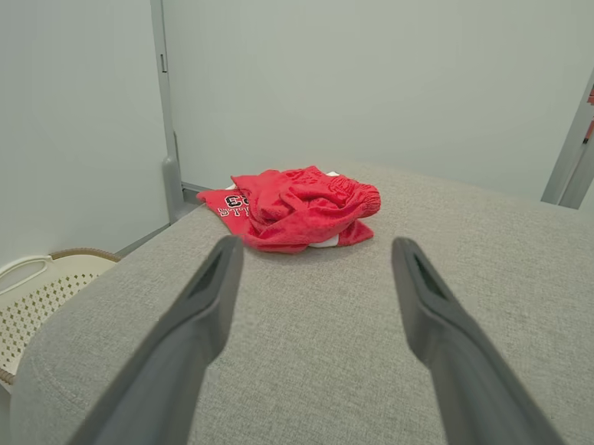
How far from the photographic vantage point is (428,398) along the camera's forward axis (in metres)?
0.239

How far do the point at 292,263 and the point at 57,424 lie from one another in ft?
0.693

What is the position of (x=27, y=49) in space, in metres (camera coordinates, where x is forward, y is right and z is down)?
(0.571, -0.414, -0.267)

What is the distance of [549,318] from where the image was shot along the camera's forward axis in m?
0.294

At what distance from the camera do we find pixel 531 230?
41.8 centimetres

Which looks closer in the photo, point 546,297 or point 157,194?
point 546,297

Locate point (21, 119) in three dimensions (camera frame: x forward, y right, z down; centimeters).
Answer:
(59.4, -43.9, -16.4)

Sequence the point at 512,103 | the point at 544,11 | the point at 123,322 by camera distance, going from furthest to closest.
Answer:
the point at 512,103 → the point at 544,11 → the point at 123,322

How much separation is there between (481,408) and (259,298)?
258 mm

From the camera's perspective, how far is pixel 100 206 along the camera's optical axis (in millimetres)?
775

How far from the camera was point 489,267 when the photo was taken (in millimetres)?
349

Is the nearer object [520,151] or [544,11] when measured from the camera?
[544,11]

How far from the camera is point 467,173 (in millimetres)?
837

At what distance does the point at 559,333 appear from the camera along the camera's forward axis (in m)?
0.281

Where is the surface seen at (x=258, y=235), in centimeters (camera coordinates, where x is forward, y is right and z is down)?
(35.9, -3.7, 1.2)

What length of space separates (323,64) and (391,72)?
0.158 metres

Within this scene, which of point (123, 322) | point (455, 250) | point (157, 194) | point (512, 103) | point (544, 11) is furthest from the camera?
point (157, 194)

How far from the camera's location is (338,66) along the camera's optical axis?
85.6 cm

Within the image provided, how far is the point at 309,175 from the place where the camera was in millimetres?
423

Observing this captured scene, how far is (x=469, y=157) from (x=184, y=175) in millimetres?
826

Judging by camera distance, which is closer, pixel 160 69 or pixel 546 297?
pixel 546 297

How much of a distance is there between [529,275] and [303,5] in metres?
0.750

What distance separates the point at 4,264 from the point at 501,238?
76.6cm
